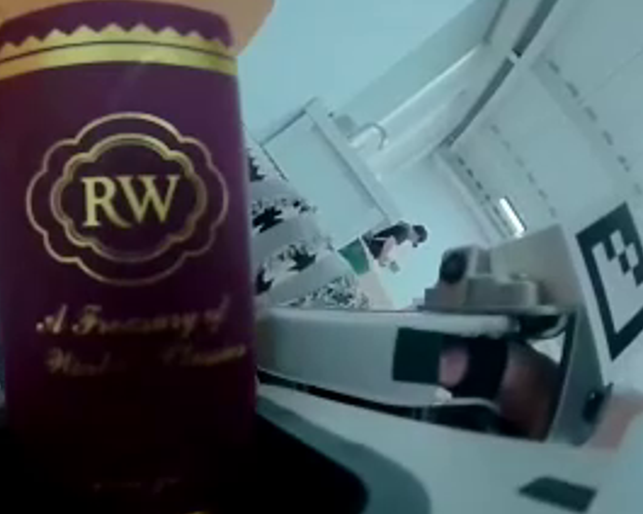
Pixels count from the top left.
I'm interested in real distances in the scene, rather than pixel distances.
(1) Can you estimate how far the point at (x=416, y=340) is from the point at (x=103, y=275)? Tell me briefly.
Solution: About 0.114 metres.
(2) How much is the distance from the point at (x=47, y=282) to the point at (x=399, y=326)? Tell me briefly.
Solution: 0.119 metres
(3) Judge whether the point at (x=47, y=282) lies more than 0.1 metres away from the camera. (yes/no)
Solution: no
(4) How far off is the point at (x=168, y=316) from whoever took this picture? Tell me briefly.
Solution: About 0.066 metres.
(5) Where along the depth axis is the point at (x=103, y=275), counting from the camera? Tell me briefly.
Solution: 0.058 metres or so.
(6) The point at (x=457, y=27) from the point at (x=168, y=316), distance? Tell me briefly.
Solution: That's roughly 2.749 metres.
